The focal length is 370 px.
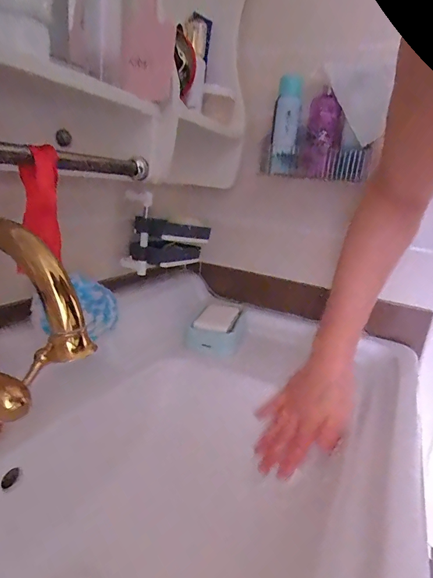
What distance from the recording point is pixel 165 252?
2.038ft

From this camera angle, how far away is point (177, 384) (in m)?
0.534

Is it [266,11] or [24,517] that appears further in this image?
[266,11]

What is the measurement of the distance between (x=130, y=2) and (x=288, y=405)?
0.521m

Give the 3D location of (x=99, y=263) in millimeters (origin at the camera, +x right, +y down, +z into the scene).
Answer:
(-188, -42, 590)

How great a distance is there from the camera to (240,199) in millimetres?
716

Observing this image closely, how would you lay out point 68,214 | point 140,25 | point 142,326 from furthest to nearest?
point 142,326 → point 68,214 → point 140,25

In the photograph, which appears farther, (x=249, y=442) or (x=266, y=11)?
(x=266, y=11)

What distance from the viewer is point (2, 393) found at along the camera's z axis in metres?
0.337

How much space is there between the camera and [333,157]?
0.585m

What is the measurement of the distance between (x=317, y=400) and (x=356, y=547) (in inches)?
7.07

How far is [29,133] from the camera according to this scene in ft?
1.295

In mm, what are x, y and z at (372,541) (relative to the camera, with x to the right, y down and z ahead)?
(121, 195, 283)

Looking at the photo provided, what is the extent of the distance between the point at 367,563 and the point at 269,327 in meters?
0.406

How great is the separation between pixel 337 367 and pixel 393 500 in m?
0.172

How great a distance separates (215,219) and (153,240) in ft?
0.522

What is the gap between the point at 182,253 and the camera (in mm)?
640

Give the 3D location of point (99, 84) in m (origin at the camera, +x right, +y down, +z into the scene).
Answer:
(-0.134, -0.234, 0.419)

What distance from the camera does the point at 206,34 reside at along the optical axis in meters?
0.562

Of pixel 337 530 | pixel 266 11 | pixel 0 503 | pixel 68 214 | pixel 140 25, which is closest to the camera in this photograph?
pixel 337 530

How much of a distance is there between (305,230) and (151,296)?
0.308 metres

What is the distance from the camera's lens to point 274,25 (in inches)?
25.72

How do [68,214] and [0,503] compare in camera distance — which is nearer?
[0,503]
